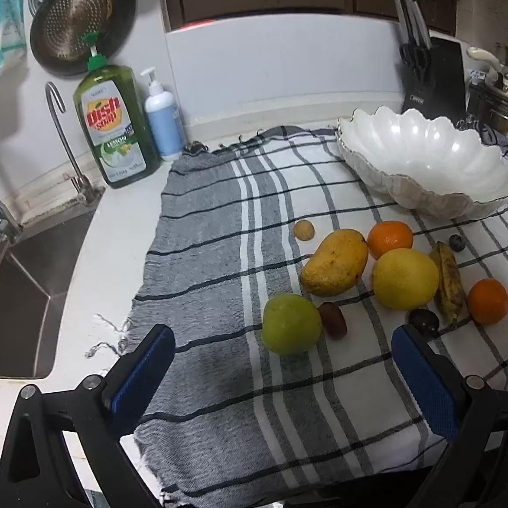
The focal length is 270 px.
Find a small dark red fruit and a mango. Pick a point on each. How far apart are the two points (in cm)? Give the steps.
Small dark red fruit: pixel (333, 320), depth: about 21.3 cm
Mango: pixel (334, 266), depth: about 22.8 cm
Offset in the image plane: about 4.4 cm
Depth offset = 22.8 - 21.3 = 1.5 cm
Straight-line distance = sqrt(offset in the image plane^2 + depth offset^2) = sqrt(4.4^2 + 1.5^2) = 4.6 cm
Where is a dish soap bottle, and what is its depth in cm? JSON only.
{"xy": [115, 125], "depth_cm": 33.9}
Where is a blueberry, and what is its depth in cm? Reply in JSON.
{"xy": [457, 242], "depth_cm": 26.1}
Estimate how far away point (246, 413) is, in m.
0.176
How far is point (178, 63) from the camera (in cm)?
38.7
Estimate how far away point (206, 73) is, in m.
0.422
